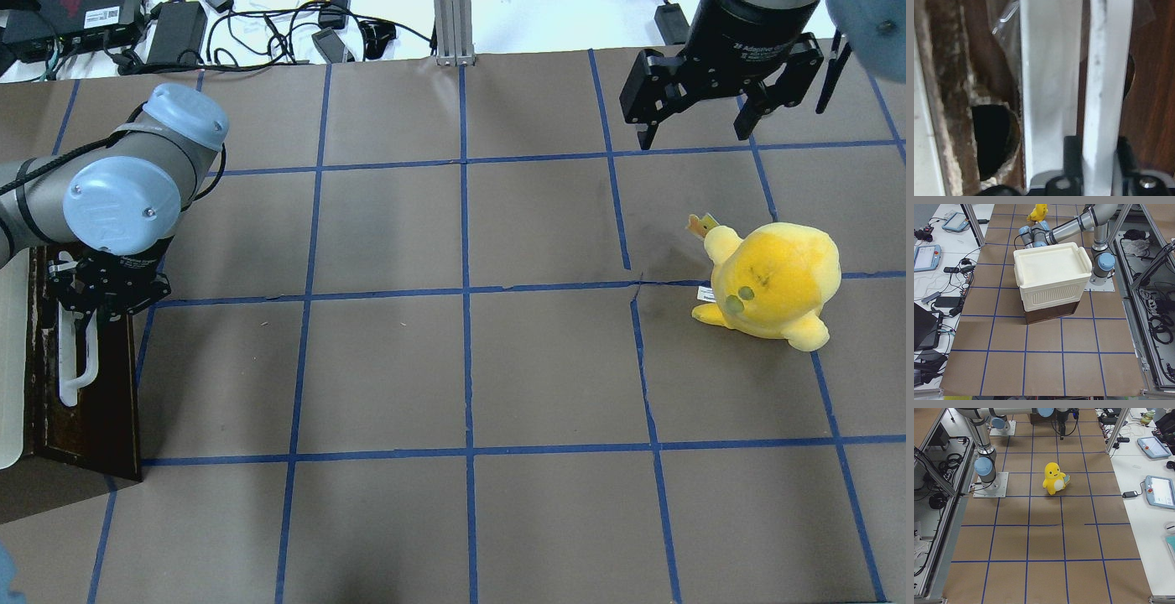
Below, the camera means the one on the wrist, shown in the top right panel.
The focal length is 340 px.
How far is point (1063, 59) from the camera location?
14.1 centimetres

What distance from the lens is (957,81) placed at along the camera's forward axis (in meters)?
0.124

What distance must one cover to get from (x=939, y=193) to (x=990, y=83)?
53 millimetres

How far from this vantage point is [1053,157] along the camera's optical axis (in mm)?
163

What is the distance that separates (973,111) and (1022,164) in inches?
1.65

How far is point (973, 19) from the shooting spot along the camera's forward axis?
117mm

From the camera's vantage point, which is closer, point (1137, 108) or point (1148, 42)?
point (1148, 42)

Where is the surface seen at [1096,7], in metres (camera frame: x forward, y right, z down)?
(0.104, 0.016, -0.028)

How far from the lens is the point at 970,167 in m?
0.145

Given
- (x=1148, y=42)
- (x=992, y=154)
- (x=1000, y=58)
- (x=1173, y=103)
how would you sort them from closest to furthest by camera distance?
1. (x=1000, y=58)
2. (x=992, y=154)
3. (x=1148, y=42)
4. (x=1173, y=103)

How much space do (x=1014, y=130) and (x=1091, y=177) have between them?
3.9 centimetres

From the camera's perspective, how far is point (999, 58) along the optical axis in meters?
0.130

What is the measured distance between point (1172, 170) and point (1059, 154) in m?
0.170

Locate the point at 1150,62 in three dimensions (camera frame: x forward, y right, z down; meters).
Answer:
(0.201, 0.064, -0.021)

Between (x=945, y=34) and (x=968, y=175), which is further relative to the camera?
(x=968, y=175)

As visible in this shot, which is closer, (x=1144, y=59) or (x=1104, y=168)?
(x=1104, y=168)

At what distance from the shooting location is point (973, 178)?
149 mm

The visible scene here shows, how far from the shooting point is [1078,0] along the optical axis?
132mm

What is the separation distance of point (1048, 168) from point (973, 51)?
7.0 centimetres

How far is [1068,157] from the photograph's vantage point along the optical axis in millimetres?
132

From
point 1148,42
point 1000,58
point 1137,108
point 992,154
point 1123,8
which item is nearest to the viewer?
point 1123,8

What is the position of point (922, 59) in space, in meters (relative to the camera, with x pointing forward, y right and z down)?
(0.118, -0.041, -0.013)

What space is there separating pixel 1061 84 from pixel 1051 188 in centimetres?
5.0
